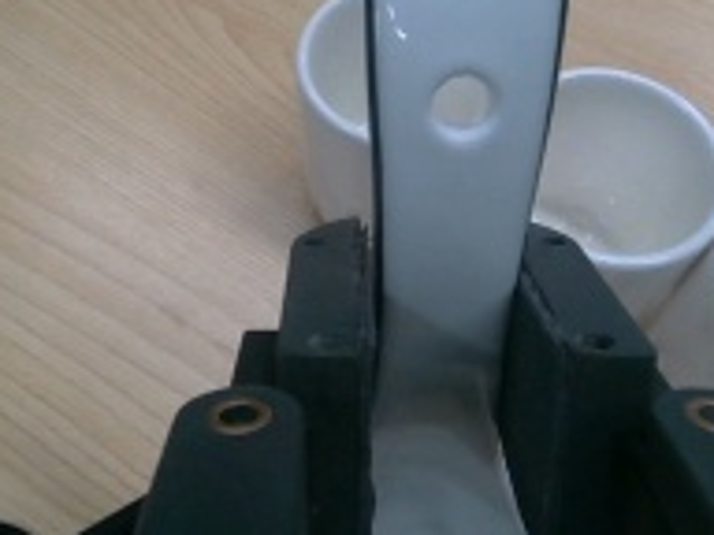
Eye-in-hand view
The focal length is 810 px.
How far back from point (195, 447) is point (444, 180) along the optical axis in millimetres?
Answer: 20 mm more distance.
Is point (158, 172) out past 140 mm from the camera? Reply YES or NO.
Answer: YES
how far is it point (444, 180) to point (567, 399)
Measure in millimetres.
Answer: Approximately 26 mm.
